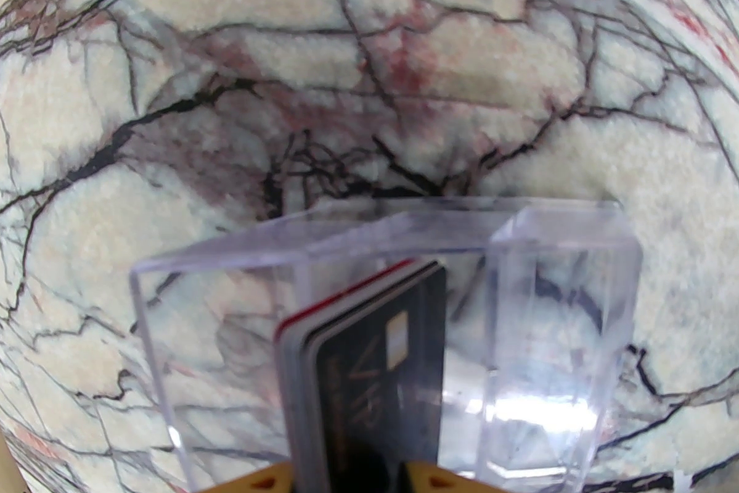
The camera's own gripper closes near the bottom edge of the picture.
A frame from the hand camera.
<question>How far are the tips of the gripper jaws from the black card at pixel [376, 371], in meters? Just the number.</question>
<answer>0.032</answer>
